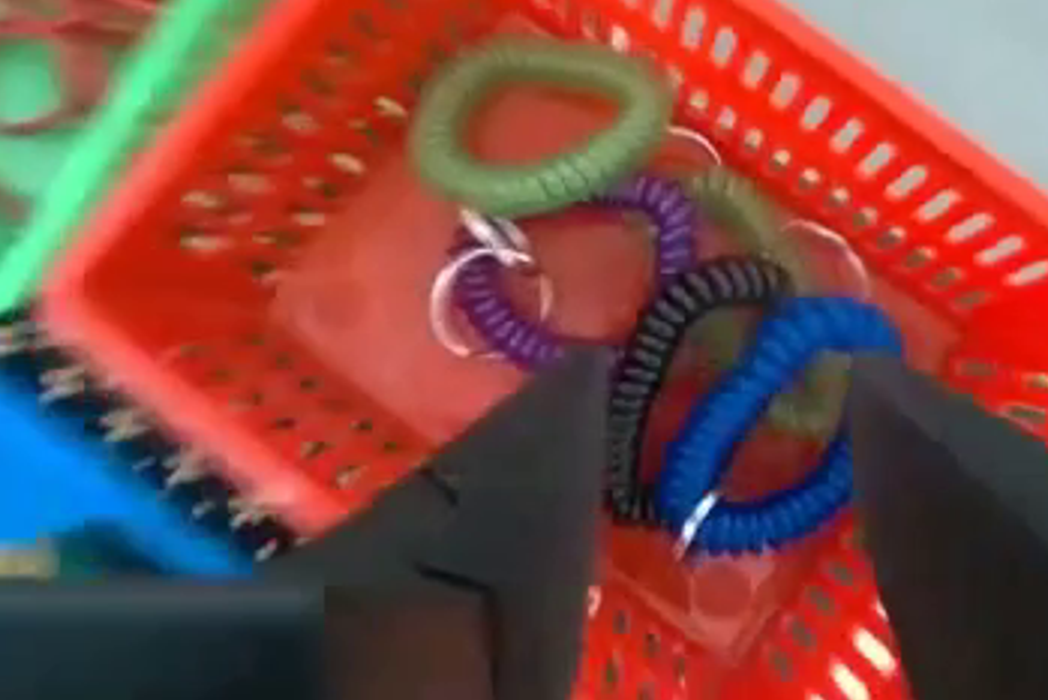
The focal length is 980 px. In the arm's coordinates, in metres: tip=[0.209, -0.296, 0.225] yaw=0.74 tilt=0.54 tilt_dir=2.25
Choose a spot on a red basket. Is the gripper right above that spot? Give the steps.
Red basket: pixel (1019, 259)
Where the gripper would land: (689, 391)
Gap right in the picture ≈ 0.057 m
Gap up in the picture ≈ 0.022 m
Picture right, in the arm's axes = (cos(yaw), sin(yaw)) = (cos(0.74), sin(0.74)) = (0.738, 0.674)
Picture up, in the arm's axes = (-sin(yaw), cos(yaw)) = (-0.674, 0.738)
Move = gap right * picture right + gap up * picture up = 0.057 * (0.738, 0.674) + 0.022 * (-0.674, 0.738) = (0.027, 0.055) m
Target = tip + move = (0.209, -0.296) + (0.027, 0.055) = (0.236, -0.241) m
Length of the move = sqrt(0.027^2 + 0.055^2) = 0.061 m
Lined up (within 0.02 m)? 0.061 >= 0.02, so no
